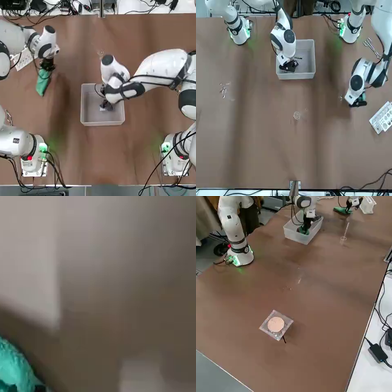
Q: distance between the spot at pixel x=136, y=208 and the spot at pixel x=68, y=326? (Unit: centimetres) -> 6.1
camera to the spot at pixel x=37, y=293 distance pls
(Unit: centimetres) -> 16.1
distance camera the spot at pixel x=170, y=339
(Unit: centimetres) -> 15.1
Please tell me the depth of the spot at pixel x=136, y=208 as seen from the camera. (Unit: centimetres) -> 13.8
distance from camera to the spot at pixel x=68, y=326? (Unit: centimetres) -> 16.2
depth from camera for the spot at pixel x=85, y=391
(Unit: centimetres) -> 17.1
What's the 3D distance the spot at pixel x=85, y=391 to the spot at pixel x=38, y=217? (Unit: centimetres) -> 8.6
